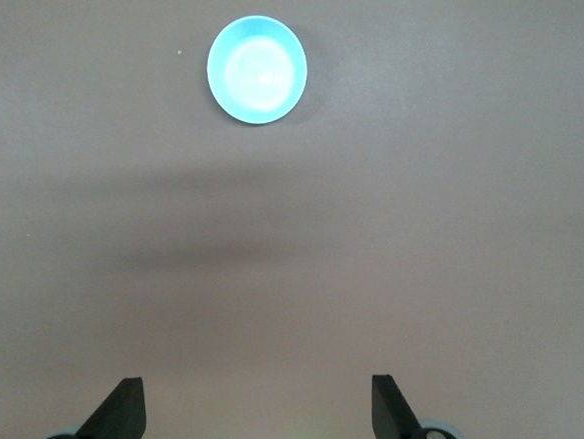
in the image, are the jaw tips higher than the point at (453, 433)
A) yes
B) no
A
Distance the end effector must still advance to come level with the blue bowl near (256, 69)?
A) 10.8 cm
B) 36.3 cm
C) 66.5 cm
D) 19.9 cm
B
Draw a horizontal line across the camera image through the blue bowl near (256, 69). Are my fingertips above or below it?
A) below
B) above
A
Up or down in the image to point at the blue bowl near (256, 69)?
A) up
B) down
A
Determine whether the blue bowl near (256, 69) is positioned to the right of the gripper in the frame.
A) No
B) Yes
A
